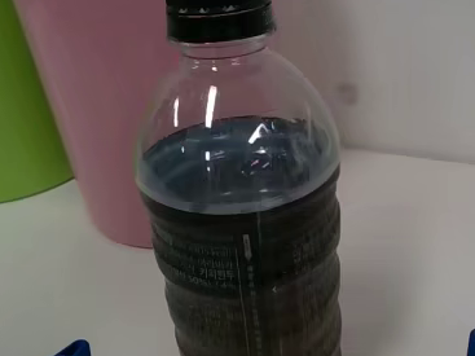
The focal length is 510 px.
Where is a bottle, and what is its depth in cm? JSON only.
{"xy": [237, 174], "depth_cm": 14.6}
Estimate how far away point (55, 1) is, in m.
0.242
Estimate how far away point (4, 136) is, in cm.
36.0
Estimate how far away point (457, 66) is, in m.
0.358
